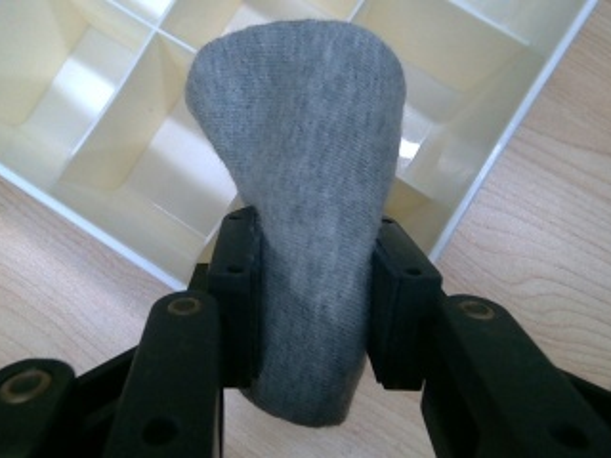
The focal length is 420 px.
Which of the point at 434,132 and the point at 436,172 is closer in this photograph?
the point at 436,172

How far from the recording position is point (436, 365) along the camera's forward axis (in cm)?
7.2

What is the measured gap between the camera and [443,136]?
186mm

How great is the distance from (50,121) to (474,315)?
0.661 ft

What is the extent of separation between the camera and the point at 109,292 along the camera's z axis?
18.7cm

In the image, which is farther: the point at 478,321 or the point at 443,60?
the point at 443,60

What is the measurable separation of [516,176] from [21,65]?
8.87 inches

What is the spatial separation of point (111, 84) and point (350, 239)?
0.164 meters

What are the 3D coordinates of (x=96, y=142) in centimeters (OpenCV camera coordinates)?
(-7.7, -3.2, 14.8)

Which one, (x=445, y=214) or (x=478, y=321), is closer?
(x=478, y=321)

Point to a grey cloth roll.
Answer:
[302, 191]

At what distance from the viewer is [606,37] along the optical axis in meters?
0.202

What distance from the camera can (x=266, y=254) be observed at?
3.38 inches

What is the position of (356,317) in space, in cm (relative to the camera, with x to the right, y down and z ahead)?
(1.0, 1.8, 8.3)

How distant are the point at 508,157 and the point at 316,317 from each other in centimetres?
15.6

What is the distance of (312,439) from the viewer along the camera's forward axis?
0.188m

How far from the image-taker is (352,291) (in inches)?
3.25

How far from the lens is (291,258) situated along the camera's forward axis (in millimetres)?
83
